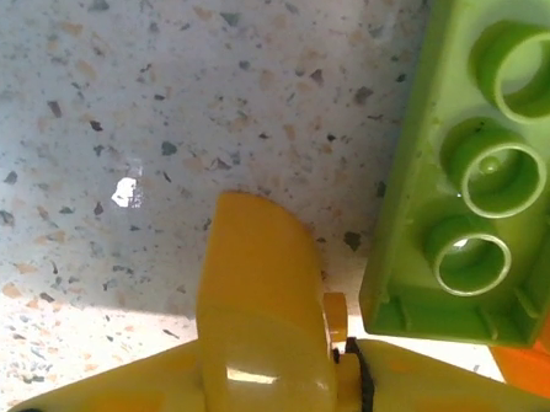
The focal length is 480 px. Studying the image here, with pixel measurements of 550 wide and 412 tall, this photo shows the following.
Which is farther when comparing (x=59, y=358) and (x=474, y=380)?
(x=59, y=358)

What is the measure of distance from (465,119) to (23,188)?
78 mm

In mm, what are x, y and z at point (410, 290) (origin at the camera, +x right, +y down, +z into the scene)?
(25, 16, 90)

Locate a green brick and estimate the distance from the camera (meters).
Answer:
(505, 151), 0.075 meters

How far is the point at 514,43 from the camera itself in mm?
63

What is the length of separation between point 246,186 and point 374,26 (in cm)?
3.5

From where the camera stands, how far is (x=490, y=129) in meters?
0.073

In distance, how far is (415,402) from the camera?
0.218 ft

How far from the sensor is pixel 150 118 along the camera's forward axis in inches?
3.23

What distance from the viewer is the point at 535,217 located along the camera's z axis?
8.0 centimetres

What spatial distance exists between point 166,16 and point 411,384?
6.7 centimetres

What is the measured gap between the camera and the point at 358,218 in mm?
91

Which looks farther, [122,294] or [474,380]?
[122,294]

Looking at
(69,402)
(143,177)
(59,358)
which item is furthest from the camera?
(59,358)

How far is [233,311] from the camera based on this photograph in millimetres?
65

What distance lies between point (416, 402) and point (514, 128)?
4.4 centimetres

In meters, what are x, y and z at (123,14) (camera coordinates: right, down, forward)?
(-0.024, -0.030, 0.074)

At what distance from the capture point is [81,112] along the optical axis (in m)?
0.082
